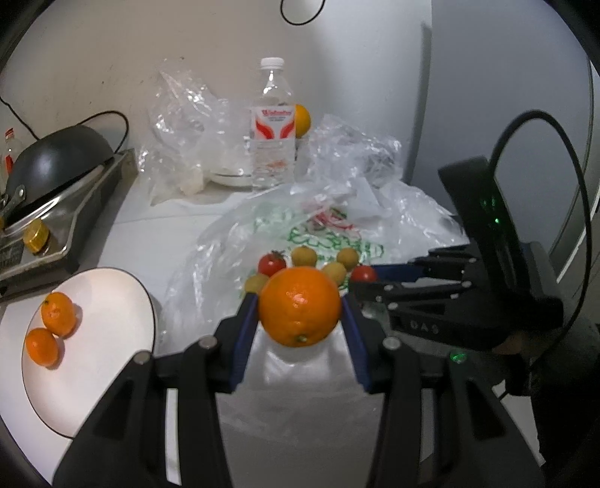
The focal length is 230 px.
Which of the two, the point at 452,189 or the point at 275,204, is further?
the point at 275,204

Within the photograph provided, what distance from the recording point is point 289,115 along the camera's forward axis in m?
0.271

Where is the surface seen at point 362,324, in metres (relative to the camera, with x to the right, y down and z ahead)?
(0.027, 0.035, 0.089)

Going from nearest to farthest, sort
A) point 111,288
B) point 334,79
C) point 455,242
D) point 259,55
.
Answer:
1. point 111,288
2. point 455,242
3. point 259,55
4. point 334,79

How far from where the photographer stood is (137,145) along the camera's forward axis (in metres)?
0.458

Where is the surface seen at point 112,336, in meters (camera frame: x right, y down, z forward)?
(-0.165, 0.084, 0.142)

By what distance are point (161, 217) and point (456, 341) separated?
0.387 m

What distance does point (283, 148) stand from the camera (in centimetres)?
29.4

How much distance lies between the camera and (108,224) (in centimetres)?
29.4

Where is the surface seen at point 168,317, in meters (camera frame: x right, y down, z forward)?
(-0.111, 0.064, 0.167)

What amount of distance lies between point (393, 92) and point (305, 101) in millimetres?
353

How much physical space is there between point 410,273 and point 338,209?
4.61 inches

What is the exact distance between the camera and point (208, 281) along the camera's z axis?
0.147m

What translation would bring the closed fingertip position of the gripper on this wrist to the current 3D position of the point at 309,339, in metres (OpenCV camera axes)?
(0.006, 0.012, -0.026)

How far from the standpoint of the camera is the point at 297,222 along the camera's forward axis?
26.1 centimetres

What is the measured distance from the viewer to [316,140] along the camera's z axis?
10.94 inches

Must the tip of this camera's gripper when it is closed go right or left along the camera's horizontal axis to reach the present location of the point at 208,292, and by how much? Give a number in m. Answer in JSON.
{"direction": "left", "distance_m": 0.061}

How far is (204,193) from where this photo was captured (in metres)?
0.383

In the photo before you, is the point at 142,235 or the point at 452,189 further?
the point at 142,235

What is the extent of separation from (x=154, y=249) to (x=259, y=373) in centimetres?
20.8

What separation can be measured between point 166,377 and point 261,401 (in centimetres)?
9.6

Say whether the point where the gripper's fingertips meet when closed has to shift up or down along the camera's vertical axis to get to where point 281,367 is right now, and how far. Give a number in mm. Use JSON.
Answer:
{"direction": "down", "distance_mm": 59}

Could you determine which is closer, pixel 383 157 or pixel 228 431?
pixel 228 431

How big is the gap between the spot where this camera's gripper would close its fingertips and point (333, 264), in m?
0.098

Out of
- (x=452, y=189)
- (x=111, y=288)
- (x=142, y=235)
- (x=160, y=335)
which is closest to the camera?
(x=452, y=189)

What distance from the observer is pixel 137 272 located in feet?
0.716

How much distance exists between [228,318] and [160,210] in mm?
326
